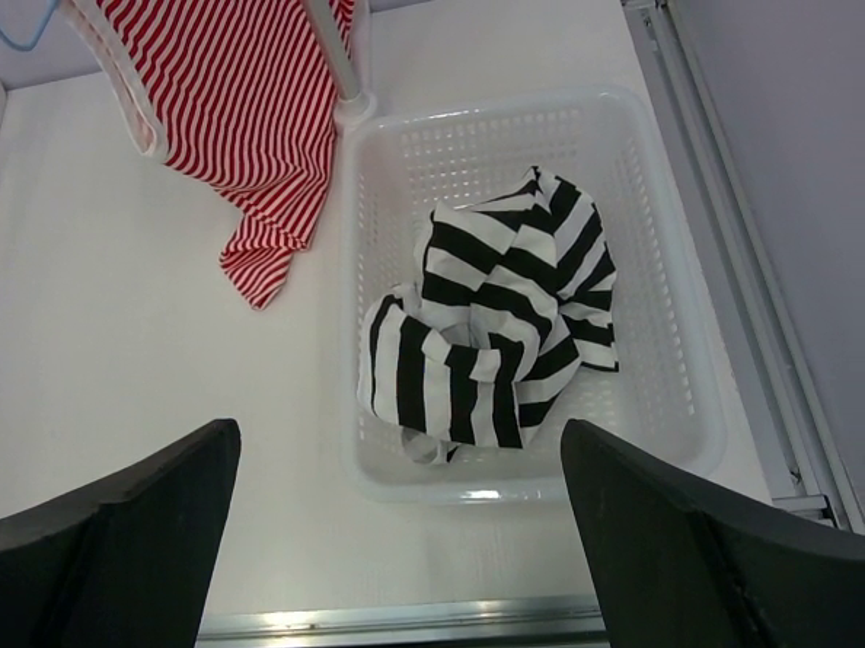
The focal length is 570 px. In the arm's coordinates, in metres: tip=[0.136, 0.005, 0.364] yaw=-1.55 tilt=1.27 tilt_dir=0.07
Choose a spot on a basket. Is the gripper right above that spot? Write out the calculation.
Basket: at (516, 109)
Where the gripper would land: (481, 543)
Offset right in the image ≈ 0.060 m
Offset up in the image ≈ 0.357 m
Image right, in the arm's axes = (cos(yaw), sin(yaw)) = (cos(-1.55), sin(-1.55)) = (0.021, -1.000)
Image up, in the arm's axes = (-sin(yaw), cos(yaw)) = (1.000, 0.021)
Move = offset right × image right + offset up × image up = 0.060 × (0.021, -1.000) + 0.357 × (1.000, 0.021) = (0.358, -0.053) m
New position = tip + move = (0.136, 0.005) + (0.358, -0.053) = (0.494, -0.048) m
Length of the move = √(0.358² + (-0.053)²) = 0.362 m
Lined up (within 0.02 m)? 0.362 ≥ 0.02, so no
